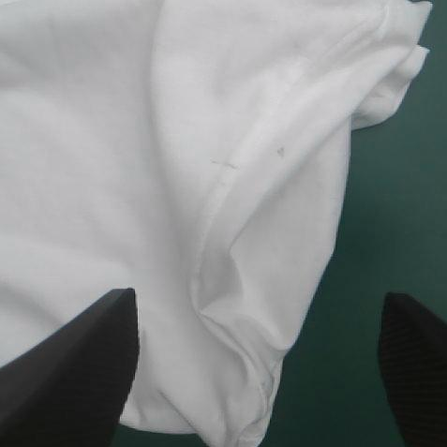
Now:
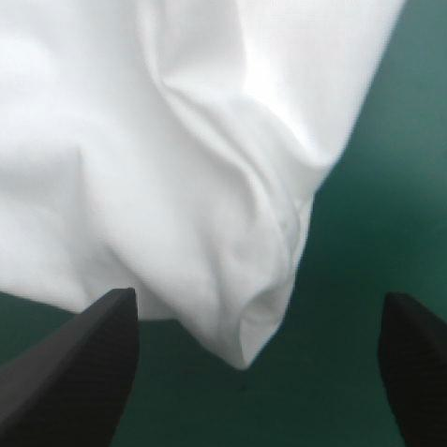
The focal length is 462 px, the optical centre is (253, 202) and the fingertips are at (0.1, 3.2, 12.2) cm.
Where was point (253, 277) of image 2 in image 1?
[245, 415]
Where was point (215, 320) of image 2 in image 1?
[222, 438]
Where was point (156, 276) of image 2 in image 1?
[186, 408]
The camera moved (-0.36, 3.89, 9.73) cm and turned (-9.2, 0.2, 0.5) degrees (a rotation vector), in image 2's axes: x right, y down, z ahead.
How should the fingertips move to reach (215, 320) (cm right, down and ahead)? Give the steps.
Same point in image 1: (222, 438)
Lens distortion: small, but the point shifts too little to triangulate reliably
Estimated depth ~ 12.0 cm
Right of the camera = (x - centre x) * depth / focal length = (215 - 253) * 12.0 / 462 = -1.0 cm
Down from the camera = (y - centre y) * depth / focal length = (320 - 202) * 12.0 / 462 = 3.1 cm
From the fingertips = (right, down, depth) - fingertips = (-1.0, 3.1, 12.0) - (0.1, 3.2, 12.2) = (-1.1, -0.1, -0.2) cm
Is that point where the fingertips would close? yes
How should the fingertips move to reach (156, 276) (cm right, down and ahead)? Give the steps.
Same point in image 1: (186, 408)
Lens distortion: small
Without the rotation = (186, 408) rotated by (9.2, -0.2, -0.5) degrees = (189, 325)
Shift in y = 325 - 276 = 49 px
Pixels from centre = 325 - 202 = 123 px
Depth = (focal length * move down - pixels from centre * move ahead) / shift = (462 * 3.89 - 123 * 9.73) / 49 = (1797.18 - 1196.79) / 49 = 600.39 / 49 = 12.3 cm
Right of the camera = (x - centre x) * depth / focal length = (156 - 253) * 12.3 / 462 = -2.6 cm
Down from the camera = (y - centre y) * depth / focal length = (276 - 202) * 12.3 / 462 = 2.0 cm
From the fingertips = (right, down, depth) - fingertips = (-2.6, 2.0, 12.3) - (0.1, 3.2, 12.2) = (-2.7, -1.2, 0.1) cm
Is that point where the fingertips would close? maybe
